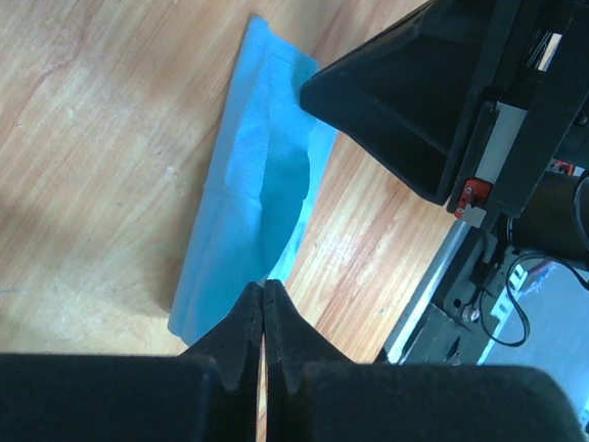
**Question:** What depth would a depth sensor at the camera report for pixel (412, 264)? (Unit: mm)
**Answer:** 298 mm

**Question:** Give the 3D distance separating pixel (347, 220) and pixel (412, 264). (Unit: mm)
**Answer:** 74 mm

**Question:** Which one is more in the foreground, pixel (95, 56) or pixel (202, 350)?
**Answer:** pixel (202, 350)

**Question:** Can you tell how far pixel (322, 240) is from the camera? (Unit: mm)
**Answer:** 244 mm

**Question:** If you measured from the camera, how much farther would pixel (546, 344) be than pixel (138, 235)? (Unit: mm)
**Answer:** 293 mm

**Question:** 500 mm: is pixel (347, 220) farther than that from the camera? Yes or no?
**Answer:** no

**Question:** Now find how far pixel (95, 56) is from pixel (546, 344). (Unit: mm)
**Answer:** 499 mm

